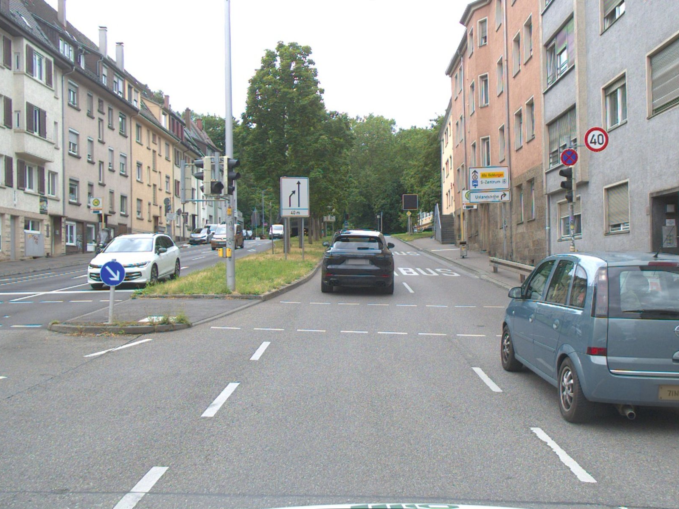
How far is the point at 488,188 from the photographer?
98.2ft

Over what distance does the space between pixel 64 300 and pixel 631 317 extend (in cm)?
1409

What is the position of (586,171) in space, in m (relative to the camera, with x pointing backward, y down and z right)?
(-20.22, -2.38, 7.41)

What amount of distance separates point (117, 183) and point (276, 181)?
23.0 meters

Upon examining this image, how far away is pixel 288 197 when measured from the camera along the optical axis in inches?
1147

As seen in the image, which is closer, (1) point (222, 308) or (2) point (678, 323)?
(2) point (678, 323)

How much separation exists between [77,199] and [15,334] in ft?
119

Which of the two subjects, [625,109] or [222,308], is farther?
[625,109]

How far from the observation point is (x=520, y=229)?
94.9 ft

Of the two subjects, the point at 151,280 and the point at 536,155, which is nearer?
the point at 151,280

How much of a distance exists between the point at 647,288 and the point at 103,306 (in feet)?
39.2

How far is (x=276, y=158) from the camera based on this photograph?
31887mm

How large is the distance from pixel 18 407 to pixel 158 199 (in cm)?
5855

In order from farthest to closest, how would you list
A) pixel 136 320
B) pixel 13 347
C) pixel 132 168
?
pixel 132 168, pixel 136 320, pixel 13 347

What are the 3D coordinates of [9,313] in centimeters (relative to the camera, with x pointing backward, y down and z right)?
(-1422, 114, -670)

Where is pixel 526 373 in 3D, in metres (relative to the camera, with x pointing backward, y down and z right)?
(-8.54, 1.43, 2.35)

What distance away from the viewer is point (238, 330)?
1196 centimetres

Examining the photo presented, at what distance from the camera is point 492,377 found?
8.55 m

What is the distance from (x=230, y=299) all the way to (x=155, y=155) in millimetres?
50273

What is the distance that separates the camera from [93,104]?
48.2 metres

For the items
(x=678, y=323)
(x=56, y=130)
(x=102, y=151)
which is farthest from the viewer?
(x=102, y=151)

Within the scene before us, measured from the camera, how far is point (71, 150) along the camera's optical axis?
44726 mm

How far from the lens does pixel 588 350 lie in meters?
6.19
